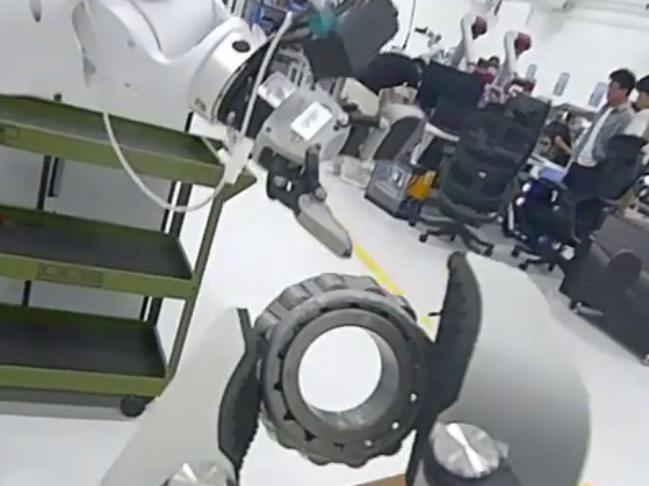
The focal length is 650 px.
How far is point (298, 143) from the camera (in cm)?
47.0
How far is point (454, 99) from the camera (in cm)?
396.7
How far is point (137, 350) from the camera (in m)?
1.815
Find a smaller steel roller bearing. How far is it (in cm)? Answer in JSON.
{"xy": [323, 440], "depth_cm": 12.3}
